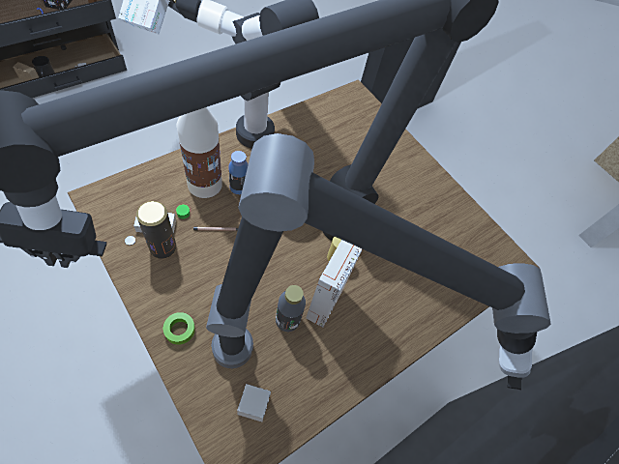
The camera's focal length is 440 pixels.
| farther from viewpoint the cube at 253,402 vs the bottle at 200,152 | the bottle |
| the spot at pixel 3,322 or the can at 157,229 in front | the can at 157,229 |
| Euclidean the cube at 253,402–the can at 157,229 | 344 mm |
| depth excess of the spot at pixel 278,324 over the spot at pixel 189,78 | 379 mm |
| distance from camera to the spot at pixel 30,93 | 2097 mm |
